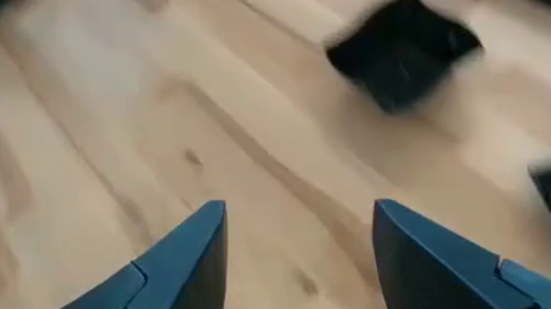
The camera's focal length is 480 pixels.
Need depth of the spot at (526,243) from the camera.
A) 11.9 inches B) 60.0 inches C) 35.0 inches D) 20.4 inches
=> A)
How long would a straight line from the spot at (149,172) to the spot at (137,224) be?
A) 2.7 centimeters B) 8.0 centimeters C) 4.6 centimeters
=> C)
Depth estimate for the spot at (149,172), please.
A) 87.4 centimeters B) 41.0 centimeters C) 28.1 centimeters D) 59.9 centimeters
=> B)
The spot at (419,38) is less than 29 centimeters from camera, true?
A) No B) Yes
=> A)
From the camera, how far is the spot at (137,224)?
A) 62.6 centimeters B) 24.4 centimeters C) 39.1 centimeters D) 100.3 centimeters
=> C)
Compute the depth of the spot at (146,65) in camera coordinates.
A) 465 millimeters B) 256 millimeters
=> A)
